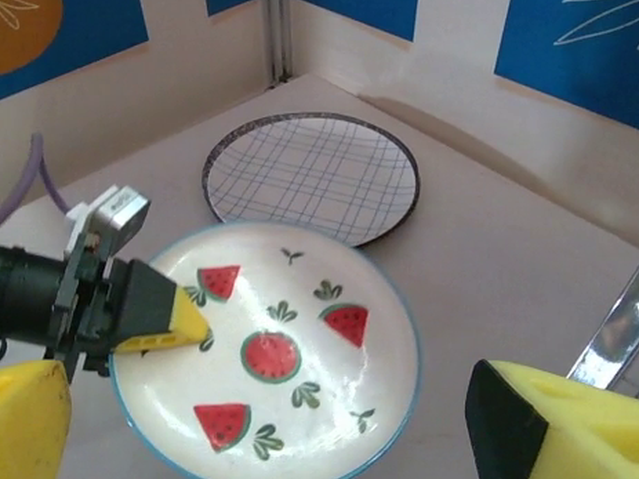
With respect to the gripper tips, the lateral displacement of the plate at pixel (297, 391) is 19 mm right.
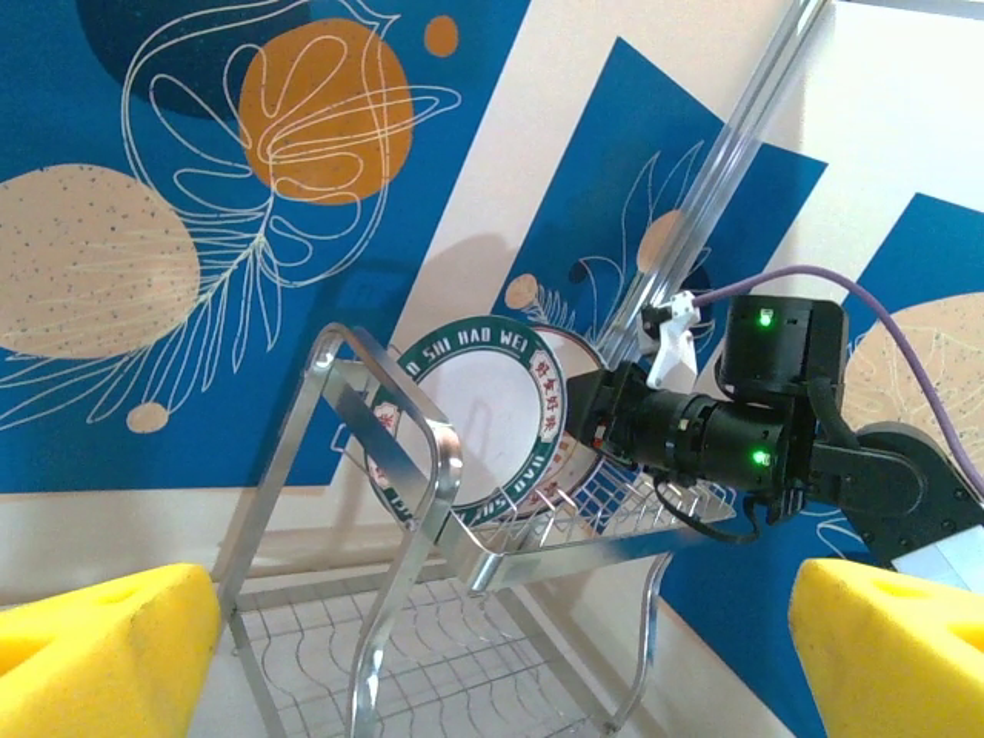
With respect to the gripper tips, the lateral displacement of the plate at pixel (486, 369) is 10 mm left.
